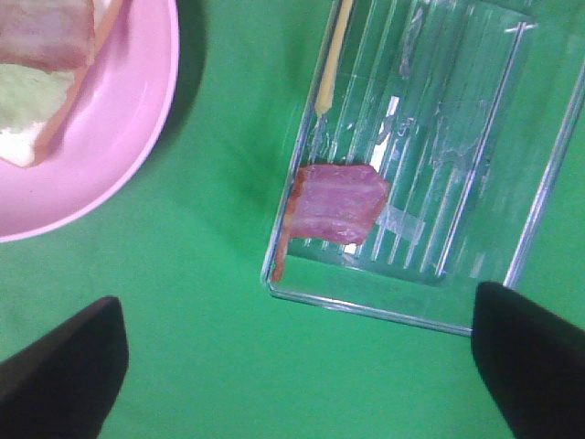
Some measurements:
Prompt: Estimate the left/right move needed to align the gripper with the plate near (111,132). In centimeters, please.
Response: 9.4 centimeters left

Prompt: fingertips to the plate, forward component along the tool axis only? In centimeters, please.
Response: 14.4 centimeters

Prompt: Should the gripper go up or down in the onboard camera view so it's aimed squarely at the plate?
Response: up

